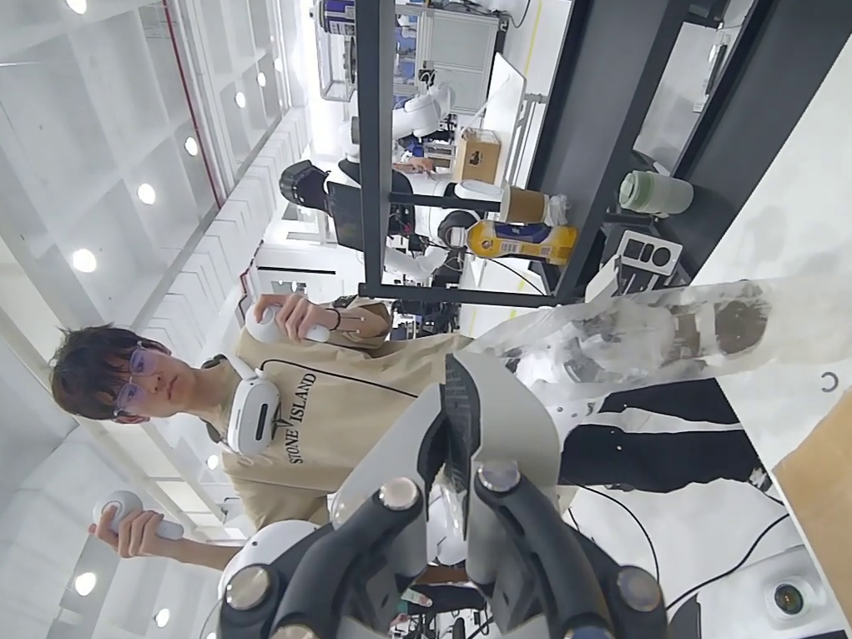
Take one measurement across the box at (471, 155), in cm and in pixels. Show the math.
Physical size ≈ 16.3 cm
Edge pixels: (457, 153), (498, 160)
Apparent size = √((498 - 457)² + (160 - 153)²) = 42 px
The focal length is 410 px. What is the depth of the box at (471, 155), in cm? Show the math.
Distance from the camera = focal length × physical size / apparent size = 410 × 16.3 / 42 = 159.1 cm
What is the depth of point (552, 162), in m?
0.75
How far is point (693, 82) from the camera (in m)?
1.26
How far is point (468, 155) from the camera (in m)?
1.52
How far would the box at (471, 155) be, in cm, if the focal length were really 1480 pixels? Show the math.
Distance from the camera = focal length × physical size / apparent size = 1480 × 16.3 / 42 = 574.4 cm
